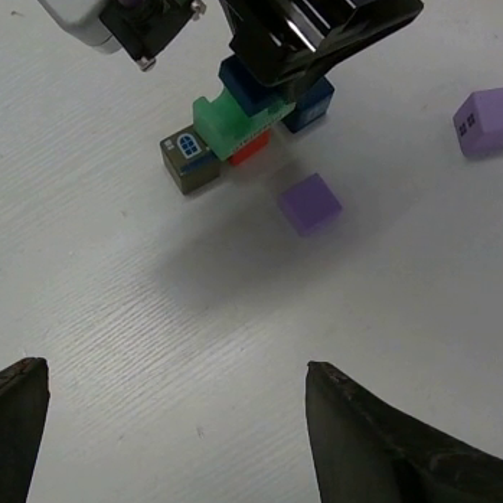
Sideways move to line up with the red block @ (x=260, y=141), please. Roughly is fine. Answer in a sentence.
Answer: Seen from the wrist camera, the red block @ (x=260, y=141) is offset from the fingertips by 5 centimetres to the right.
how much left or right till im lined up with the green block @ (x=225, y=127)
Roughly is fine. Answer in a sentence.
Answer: The left/right displacement of the green block @ (x=225, y=127) relative to the tool tip is 2 centimetres to the right.
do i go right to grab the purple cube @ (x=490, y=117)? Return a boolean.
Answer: true
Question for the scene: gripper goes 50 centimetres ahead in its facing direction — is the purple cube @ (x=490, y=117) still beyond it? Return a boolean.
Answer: false
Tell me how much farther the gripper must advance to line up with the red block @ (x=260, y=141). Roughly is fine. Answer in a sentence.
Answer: The gripper's remaining advance to be level with the red block @ (x=260, y=141) is 24 centimetres.
